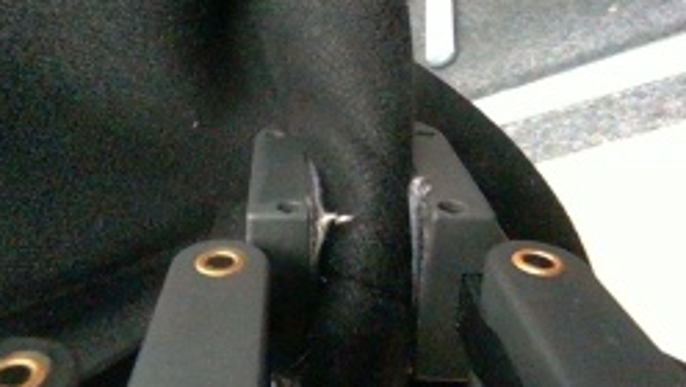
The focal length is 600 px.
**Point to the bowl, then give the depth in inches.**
Not in frame.

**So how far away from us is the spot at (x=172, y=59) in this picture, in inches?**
4.5 inches.

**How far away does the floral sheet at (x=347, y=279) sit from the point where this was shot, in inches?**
Not in view.

